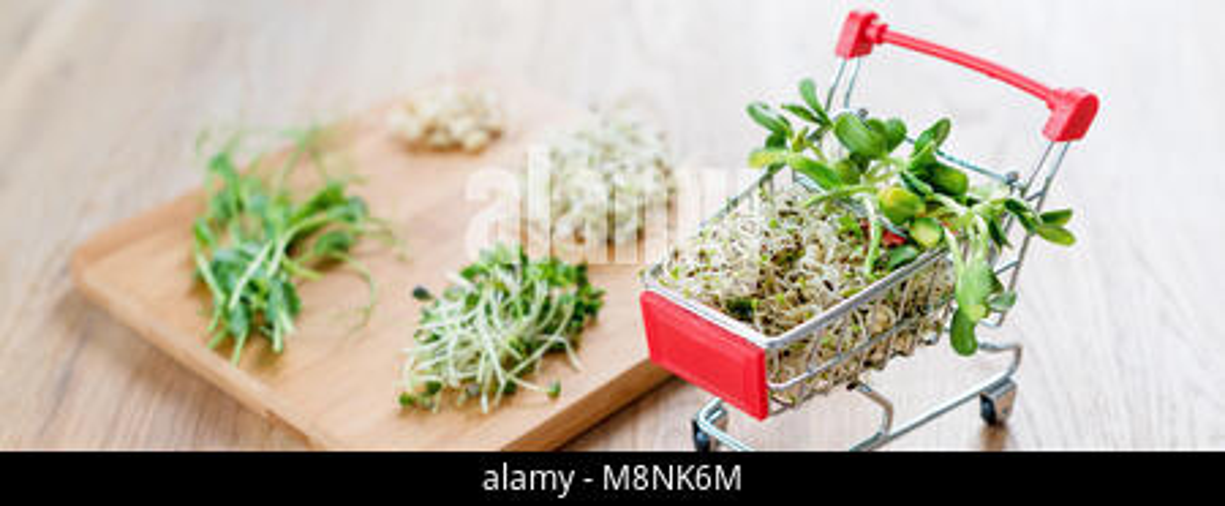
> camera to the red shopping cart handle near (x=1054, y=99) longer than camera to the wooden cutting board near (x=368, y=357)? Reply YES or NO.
NO
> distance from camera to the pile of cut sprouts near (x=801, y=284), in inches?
~23.1 in
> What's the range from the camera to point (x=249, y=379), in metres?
~0.735 m
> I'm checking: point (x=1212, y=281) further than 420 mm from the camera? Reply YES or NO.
YES
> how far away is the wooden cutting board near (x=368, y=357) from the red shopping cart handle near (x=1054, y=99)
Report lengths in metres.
~0.288 m
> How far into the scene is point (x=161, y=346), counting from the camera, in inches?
~30.7 in
